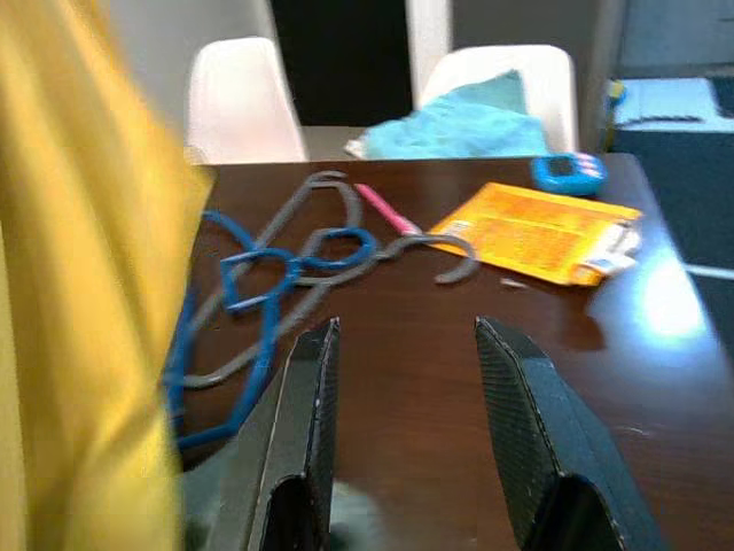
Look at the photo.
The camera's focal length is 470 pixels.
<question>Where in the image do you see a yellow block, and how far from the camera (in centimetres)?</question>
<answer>no yellow block visible</answer>
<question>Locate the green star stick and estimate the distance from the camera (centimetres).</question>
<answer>not in the image</answer>
